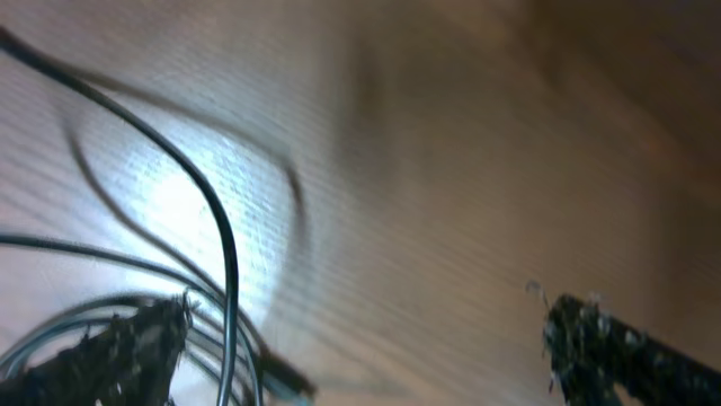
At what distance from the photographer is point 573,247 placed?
0.21m

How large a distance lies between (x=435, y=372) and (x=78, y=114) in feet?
0.78

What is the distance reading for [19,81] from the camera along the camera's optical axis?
16.3 centimetres

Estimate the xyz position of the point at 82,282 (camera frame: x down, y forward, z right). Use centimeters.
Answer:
(4.3, 19.3, -14.6)

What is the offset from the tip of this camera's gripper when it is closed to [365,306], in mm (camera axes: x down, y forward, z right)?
(25, 114, 5)

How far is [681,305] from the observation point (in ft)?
0.73

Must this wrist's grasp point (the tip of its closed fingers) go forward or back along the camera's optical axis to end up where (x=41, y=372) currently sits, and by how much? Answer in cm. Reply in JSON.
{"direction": "back", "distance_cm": 3.4}

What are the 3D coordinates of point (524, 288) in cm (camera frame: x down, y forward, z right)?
(5.0, 21.2, 9.7)

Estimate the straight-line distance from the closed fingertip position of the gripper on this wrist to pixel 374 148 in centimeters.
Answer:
10.7

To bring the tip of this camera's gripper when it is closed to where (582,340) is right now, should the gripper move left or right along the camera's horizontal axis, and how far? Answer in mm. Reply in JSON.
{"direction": "right", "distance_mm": 50}

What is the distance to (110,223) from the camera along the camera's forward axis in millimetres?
185

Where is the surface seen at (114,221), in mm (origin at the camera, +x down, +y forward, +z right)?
(10, 184, -123)

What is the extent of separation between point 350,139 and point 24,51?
14.9cm

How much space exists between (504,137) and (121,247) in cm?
20.5

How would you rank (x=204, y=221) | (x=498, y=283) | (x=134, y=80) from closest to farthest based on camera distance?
1. (x=134, y=80)
2. (x=204, y=221)
3. (x=498, y=283)

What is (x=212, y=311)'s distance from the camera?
0.665 ft

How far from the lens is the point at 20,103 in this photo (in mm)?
166

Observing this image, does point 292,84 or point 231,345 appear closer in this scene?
point 292,84

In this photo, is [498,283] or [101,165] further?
[498,283]

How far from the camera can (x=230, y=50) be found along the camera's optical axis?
16.5cm

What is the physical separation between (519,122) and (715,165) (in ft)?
0.38

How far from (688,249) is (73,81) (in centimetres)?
33.7

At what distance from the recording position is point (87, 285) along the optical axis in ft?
0.64

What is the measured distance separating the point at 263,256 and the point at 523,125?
15.1cm

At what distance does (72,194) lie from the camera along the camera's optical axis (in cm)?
17.9

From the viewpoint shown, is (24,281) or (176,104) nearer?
(176,104)

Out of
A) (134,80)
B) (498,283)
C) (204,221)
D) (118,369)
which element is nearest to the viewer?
(118,369)
